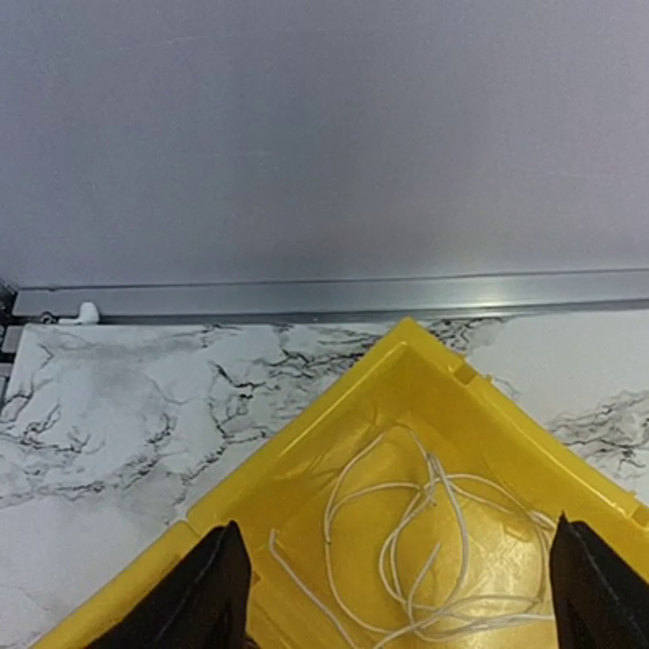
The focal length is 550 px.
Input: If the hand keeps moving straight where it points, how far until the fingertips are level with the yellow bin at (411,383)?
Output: In the gripper's forward direction, the gap from the tips to the yellow bin at (411,383) measures 0.134 meters.
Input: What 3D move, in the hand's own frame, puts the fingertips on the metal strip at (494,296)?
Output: The hand-frame displacement from the fingertips to the metal strip at (494,296) is 0.057 meters right, 0.061 meters down and 0.221 meters forward.
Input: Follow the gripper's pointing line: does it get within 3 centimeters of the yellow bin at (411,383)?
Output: no
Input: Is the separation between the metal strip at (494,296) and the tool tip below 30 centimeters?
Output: yes
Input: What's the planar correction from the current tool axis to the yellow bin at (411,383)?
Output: The sideways and vertical offset from the gripper's axis to the yellow bin at (411,383) is 0.006 meters right and 0.059 meters down.
